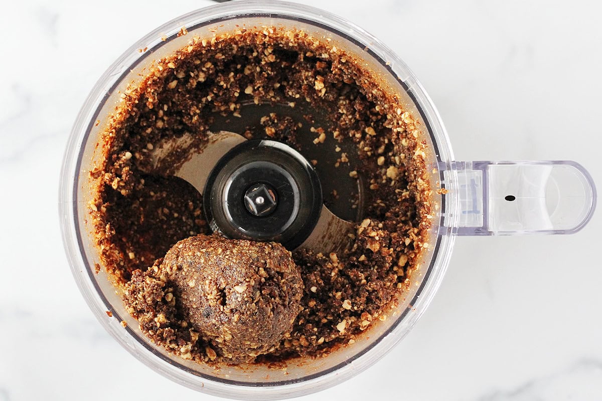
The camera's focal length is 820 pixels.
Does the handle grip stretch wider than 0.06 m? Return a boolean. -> False
